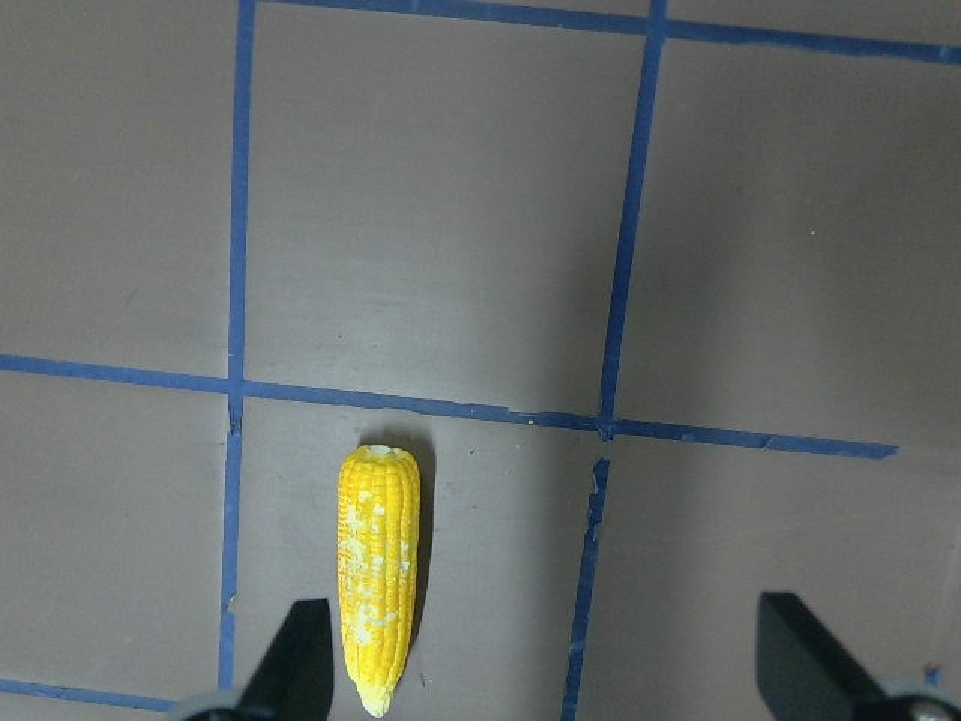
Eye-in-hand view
Operator: Is the target, the corn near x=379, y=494, left or right of where the fingers are?
Robot: left
Operator: gripper pushed 4 inches where it points... still short of the corn?
Robot: Yes
